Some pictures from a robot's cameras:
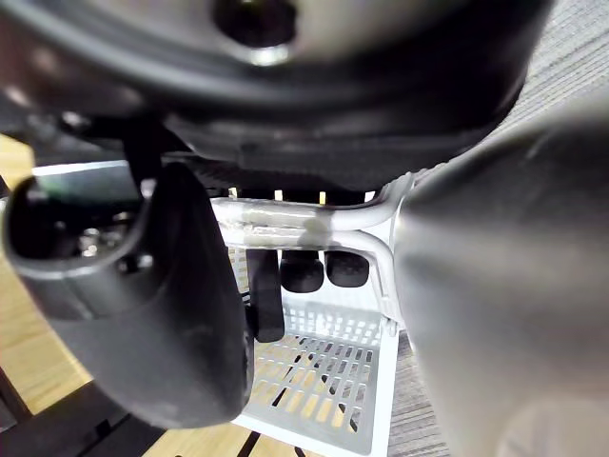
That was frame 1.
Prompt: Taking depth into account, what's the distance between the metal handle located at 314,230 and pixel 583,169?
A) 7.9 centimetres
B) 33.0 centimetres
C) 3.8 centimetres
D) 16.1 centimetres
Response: A

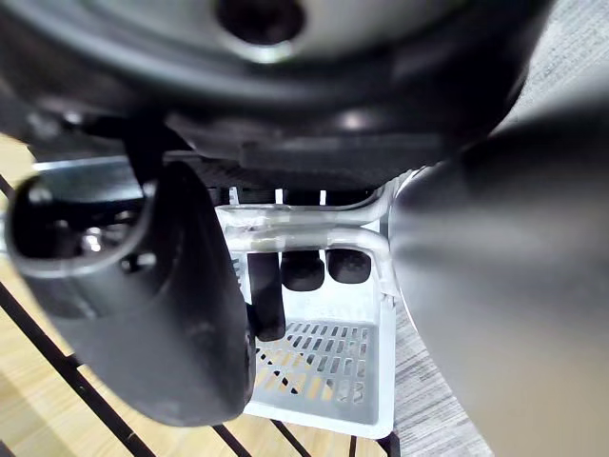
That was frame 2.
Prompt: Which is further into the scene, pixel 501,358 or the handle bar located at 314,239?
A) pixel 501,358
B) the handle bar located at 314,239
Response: B

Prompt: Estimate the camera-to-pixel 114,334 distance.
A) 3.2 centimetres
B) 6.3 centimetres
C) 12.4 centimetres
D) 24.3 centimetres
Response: B

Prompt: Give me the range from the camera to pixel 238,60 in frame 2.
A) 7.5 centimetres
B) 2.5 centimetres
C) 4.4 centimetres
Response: C

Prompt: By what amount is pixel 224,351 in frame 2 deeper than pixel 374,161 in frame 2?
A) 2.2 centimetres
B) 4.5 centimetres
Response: A

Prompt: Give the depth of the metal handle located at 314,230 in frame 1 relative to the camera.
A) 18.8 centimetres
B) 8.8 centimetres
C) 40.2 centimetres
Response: B

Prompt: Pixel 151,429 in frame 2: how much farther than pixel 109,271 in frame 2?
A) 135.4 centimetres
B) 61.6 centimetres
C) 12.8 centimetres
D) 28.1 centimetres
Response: D

